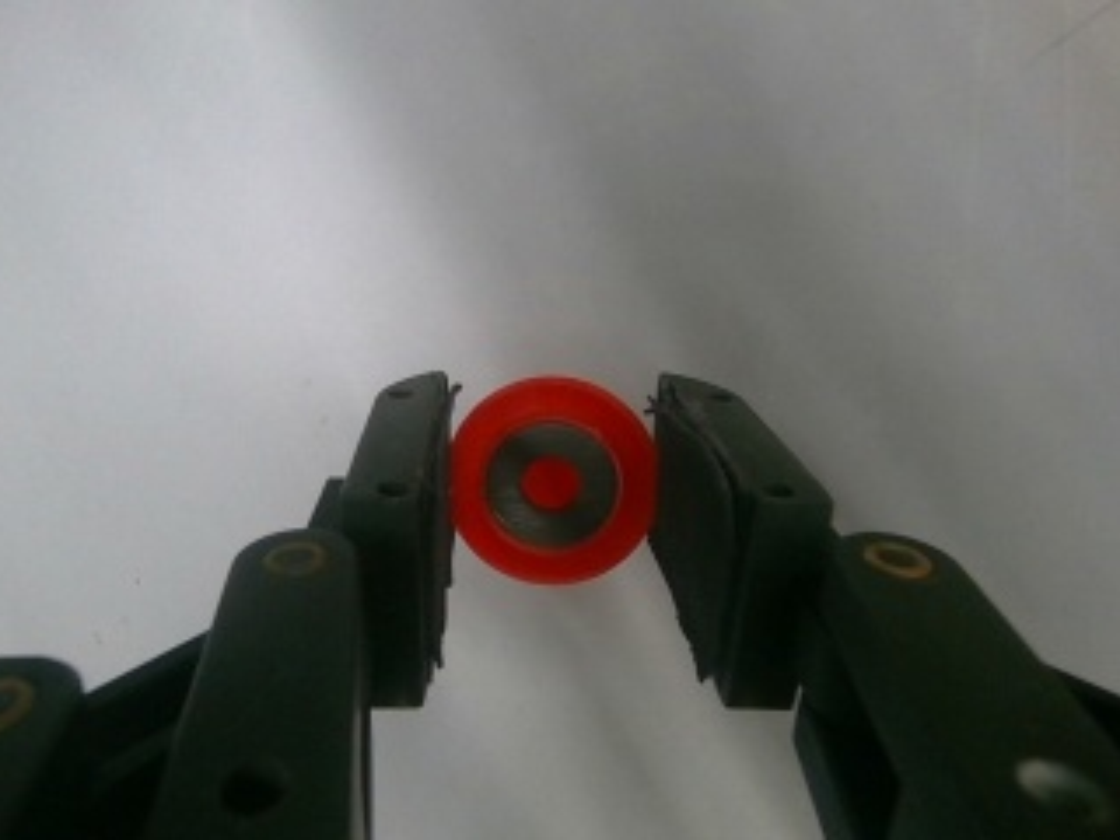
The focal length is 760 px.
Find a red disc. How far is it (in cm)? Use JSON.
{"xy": [551, 400], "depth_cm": 8.7}
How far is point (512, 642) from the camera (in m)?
0.139
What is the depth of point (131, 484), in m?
0.144
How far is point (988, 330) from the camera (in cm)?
13.5
